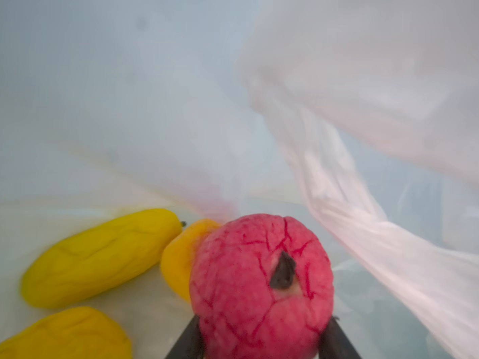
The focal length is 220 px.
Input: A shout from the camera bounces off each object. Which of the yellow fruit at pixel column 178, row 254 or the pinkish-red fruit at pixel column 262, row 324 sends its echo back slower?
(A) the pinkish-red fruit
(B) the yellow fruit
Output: (B)
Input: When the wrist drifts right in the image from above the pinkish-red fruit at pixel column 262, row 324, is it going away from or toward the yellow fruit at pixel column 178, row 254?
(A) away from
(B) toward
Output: (A)
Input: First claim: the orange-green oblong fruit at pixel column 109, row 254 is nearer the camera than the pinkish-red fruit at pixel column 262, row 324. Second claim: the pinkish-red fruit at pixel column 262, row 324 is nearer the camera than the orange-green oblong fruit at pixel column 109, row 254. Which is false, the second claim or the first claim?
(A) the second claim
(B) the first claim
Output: (B)
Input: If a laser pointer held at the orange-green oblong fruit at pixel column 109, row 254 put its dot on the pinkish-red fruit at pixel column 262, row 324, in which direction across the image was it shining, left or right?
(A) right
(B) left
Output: (A)
